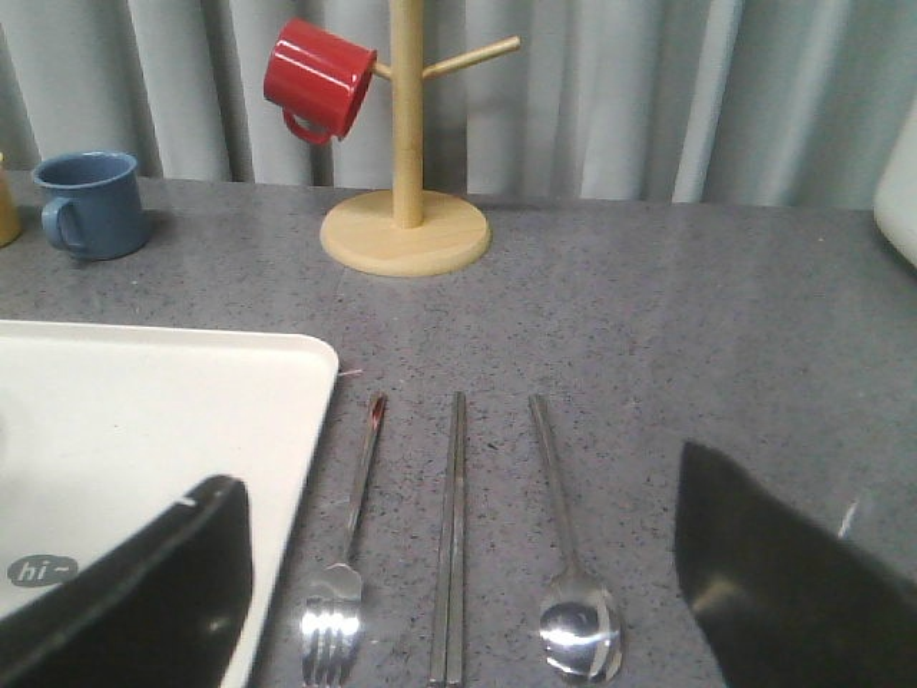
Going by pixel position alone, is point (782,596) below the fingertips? yes
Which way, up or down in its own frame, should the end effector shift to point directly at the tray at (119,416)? down
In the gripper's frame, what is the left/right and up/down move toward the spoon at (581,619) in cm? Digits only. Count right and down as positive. +5.3, +16.4
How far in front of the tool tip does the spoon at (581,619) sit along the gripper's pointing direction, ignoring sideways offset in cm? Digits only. 15.5
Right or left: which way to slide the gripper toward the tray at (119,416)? left
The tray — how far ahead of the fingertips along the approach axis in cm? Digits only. 27.4
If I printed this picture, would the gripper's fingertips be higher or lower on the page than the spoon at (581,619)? higher
